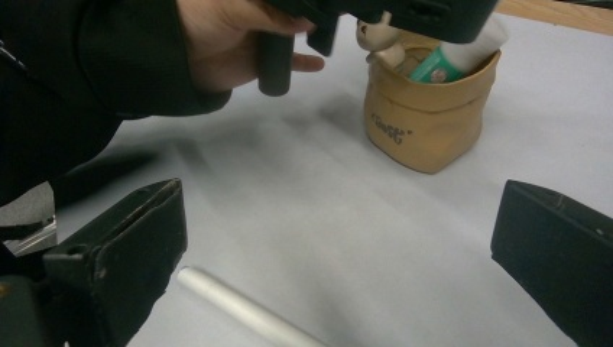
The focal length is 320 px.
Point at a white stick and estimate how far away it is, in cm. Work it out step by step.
Pixel: (246, 310)
Edges: (243, 324), (256, 302)
Size in pixels = √((256 − 243)² + (324 − 302)²) = 26 px
Physical size ≈ 1.4 cm
Distance = focal length × physical size / size in pixels = 320 × 1.4 / 26 = 17.2 cm
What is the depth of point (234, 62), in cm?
21.0
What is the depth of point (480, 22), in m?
0.132
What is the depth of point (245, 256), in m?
0.212
